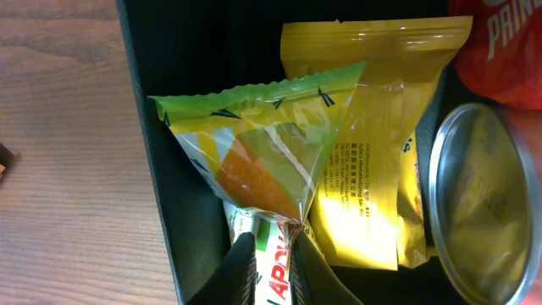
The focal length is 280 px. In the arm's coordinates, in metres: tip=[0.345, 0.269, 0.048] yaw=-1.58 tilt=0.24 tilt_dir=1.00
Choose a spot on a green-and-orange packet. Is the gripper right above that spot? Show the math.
Green-and-orange packet: pixel (263, 145)
Going straight down, the gripper lands at: (268, 251)
Error right in the picture ≈ 0.001 m
Error up in the picture ≈ 0.041 m
Picture right, in the arm's axes = (cos(yaw), sin(yaw)) = (cos(-1.58), sin(-1.58)) = (-0.009, -1.000)
Picture up, in the arm's axes = (-sin(yaw), cos(yaw)) = (1.000, -0.009)
Move = error right × picture right + error up × picture up = 0.001 × (-0.009, -1.000) + 0.041 × (1.000, -0.009) = (0.041, -0.001) m
Target = tip + move = (0.345, 0.269) + (0.041, -0.001) = (0.386, 0.268) m
Length of the move = √(0.041² + (-0.001)²) = 0.041 m
Lined up (within 0.02 m)? 0.041 ≥ 0.02, so no
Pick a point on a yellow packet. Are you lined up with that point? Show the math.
Yellow packet: pixel (372, 145)
Going straight down, the gripper lands at: (268, 251)
Error right in the picture ≈ 0.034 m
Error up in the picture ≈ 0.032 m
Picture right, in the arm's axes = (cos(yaw), sin(yaw)) = (cos(-1.58), sin(-1.58)) = (-0.009, -1.000)
Picture up, in the arm's axes = (-sin(yaw), cos(yaw)) = (1.000, -0.009)
Move = error right × picture right + error up × picture up = 0.034 × (-0.009, -1.000) + 0.032 × (1.000, -0.009) = (0.032, -0.034) m
Target = tip + move = (0.345, 0.269) + (0.032, -0.034) = (0.377, 0.235) m
Length of the move = √(0.032² + (-0.034)²) = 0.047 m
Lined up (within 0.02 m)? 0.047 ≥ 0.02, so no
